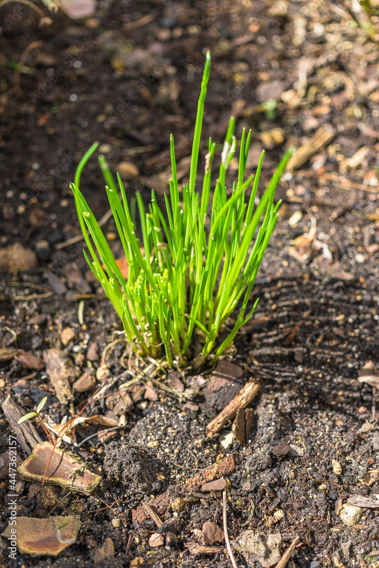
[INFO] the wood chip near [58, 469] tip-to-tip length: 3.6 cm.
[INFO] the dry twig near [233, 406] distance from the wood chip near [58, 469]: 8.8 cm.
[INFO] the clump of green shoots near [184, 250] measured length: 13.8 cm.
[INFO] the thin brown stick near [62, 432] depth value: 28.1 cm.
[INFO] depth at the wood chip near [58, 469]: 27.1 cm.
